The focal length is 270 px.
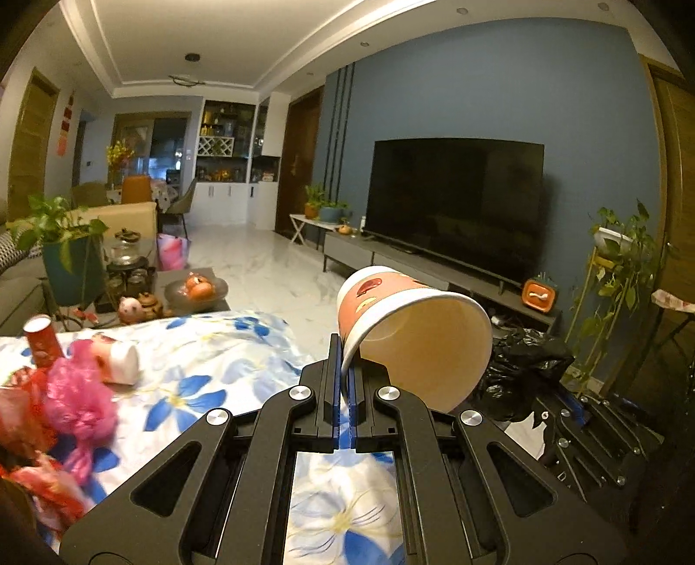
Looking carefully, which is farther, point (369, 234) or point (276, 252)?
point (276, 252)

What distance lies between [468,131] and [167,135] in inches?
186.24

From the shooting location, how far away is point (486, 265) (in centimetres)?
145.3

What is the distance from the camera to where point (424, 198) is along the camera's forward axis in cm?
178.7

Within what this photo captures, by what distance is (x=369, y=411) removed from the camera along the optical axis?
0.257 feet

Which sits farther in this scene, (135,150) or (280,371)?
(135,150)

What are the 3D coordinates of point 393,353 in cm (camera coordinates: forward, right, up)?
(15.9, 3.0, -4.7)

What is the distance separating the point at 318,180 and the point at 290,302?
76.93 inches

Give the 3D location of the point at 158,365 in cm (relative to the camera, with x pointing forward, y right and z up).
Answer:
(26.8, -24.2, -11.4)

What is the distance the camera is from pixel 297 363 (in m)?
0.343

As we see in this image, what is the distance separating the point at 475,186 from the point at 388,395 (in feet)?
5.552

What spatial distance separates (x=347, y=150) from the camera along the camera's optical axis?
8.772ft

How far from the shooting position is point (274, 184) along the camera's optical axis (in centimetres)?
425.9

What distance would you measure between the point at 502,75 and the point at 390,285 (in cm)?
206.6

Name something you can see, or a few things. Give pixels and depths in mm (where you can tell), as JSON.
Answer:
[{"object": "fruit bowl", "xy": [198, 289], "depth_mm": 718}, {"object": "big dark TV", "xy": [456, 204], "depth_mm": 1579}, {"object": "blue wall", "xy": [500, 87], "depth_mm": 1233}, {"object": "wine rack", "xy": [216, 147], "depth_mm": 3988}, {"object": "teal planter", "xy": [77, 265]}]

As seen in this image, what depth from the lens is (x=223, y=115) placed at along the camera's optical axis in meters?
3.816

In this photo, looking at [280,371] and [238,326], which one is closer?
[280,371]

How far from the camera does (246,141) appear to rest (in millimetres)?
4221
